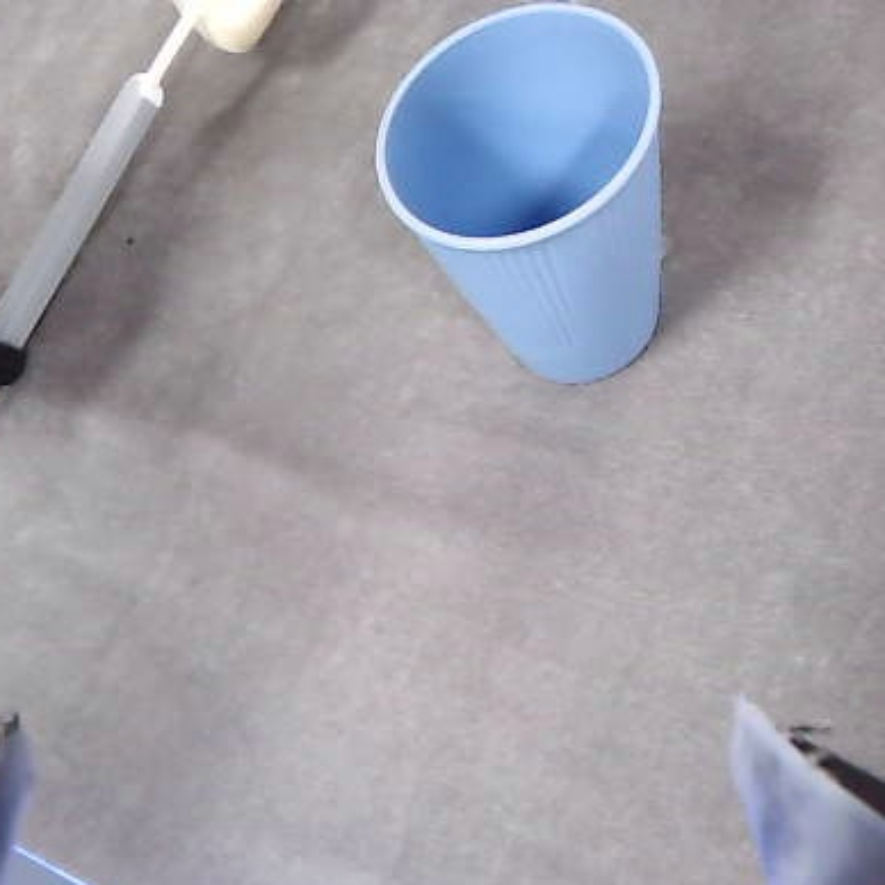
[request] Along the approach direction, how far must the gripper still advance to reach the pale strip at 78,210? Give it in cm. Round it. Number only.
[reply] 41
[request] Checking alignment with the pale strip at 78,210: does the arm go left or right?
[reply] left
